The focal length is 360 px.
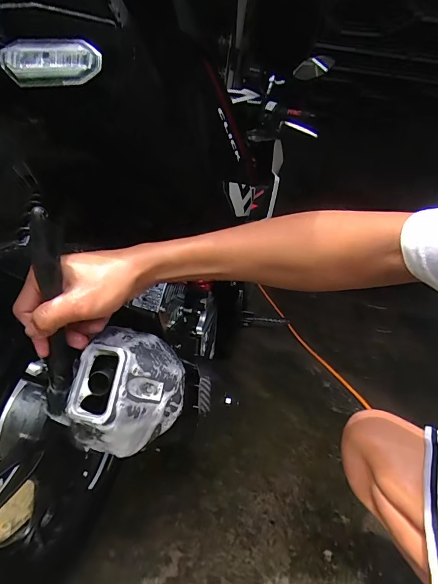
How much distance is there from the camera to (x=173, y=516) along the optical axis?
0.742m

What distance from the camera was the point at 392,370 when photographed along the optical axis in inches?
66.13

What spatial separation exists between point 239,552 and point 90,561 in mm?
270

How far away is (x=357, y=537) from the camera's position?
75.0 cm

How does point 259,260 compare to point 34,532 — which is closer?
point 259,260

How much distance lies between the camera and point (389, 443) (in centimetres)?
50.7

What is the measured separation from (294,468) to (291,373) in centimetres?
60.7

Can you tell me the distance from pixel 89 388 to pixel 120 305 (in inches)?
3.21

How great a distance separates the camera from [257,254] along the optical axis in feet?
1.090

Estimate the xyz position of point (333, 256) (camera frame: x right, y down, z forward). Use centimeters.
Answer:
(10.2, -3.2, 32.5)

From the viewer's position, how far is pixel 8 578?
45.5cm

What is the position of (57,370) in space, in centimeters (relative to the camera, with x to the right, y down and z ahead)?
(-15.2, 7.3, 34.0)

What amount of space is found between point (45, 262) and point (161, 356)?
148 mm

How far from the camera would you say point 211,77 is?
1.643ft

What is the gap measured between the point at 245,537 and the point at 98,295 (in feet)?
2.164

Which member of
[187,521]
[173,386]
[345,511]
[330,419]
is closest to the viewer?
[173,386]

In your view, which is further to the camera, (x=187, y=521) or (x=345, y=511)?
(x=345, y=511)

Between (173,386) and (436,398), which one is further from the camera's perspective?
(436,398)

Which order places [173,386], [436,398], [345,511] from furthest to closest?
[436,398]
[345,511]
[173,386]

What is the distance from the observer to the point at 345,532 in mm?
763

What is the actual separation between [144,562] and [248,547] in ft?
0.650

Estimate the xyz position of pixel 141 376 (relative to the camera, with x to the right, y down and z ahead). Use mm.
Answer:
(-74, 80, 344)

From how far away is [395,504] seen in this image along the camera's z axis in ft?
1.560
